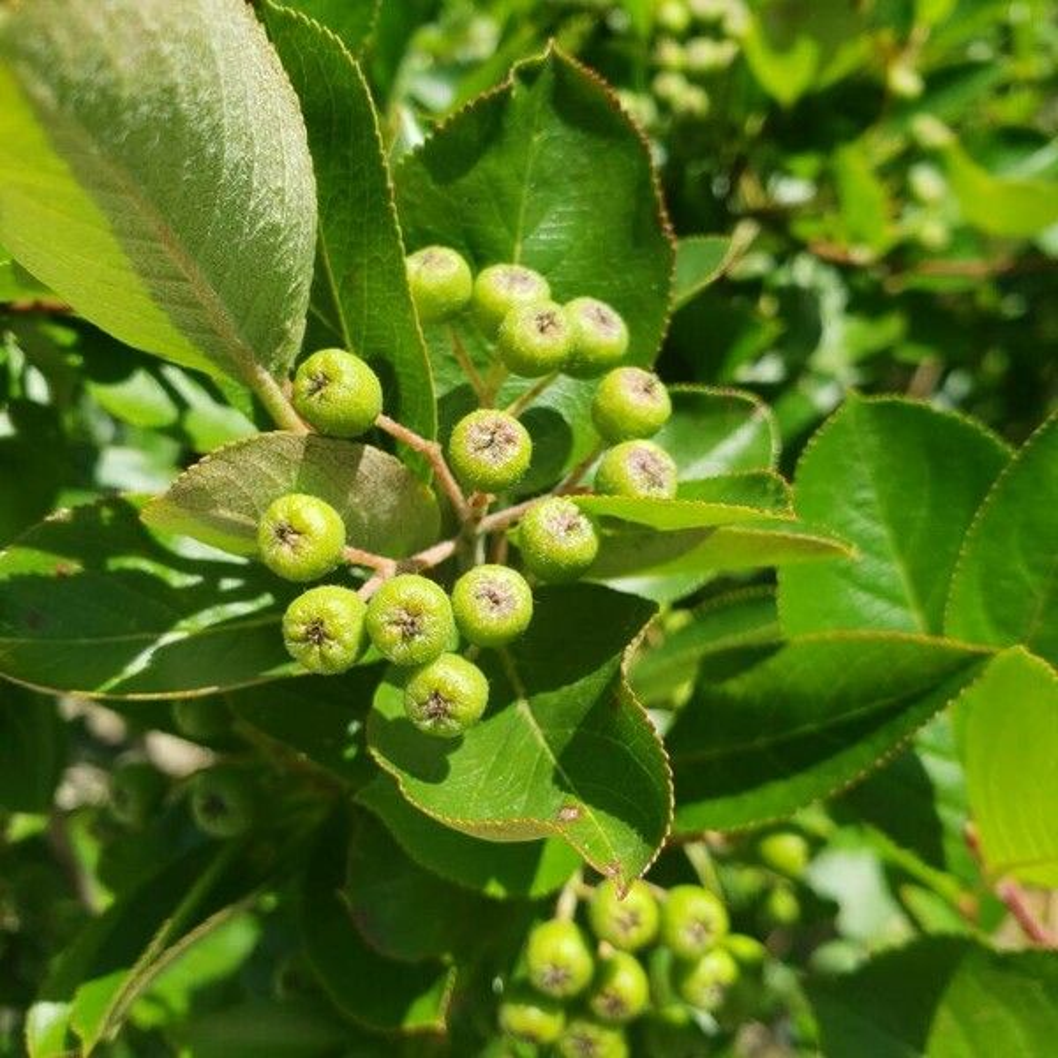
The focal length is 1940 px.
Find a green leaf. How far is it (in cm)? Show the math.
Pixel: (549, 194)
Opposite edges: (450, 120), (669, 283)
Span in pixels = √((669 - 450)² + (283 - 120)²) = 273 px
Actual span ≈ 2.4 cm
Distance from the camera = focal length × actual span / span in pixels = 1940 × 2.4 / 273 = 17.1 cm
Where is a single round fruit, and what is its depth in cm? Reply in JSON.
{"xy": [325, 628], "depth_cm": 15.2}
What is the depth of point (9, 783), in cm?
19.5
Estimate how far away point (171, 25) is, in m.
0.129
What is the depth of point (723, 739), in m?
0.183
